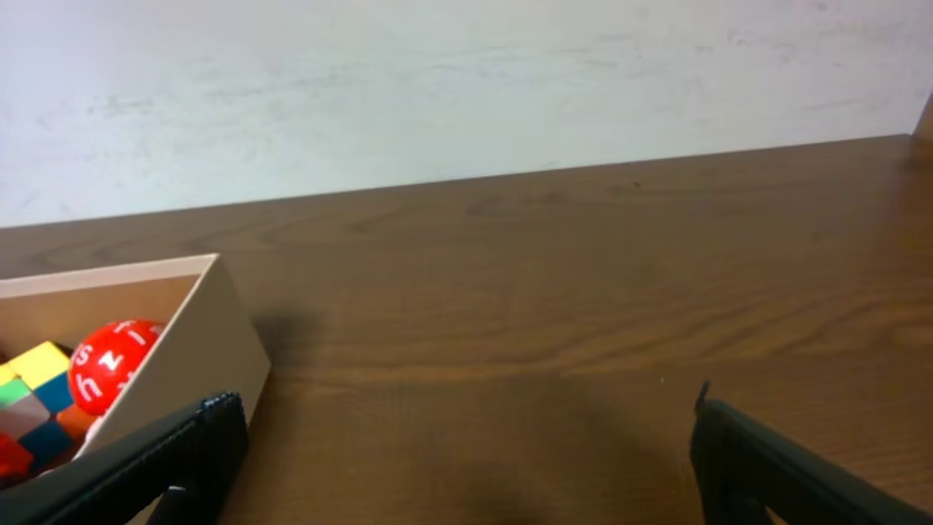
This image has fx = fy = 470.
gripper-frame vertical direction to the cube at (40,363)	down
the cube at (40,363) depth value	31.0 cm
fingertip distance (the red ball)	28.0 cm
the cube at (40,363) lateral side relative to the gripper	left
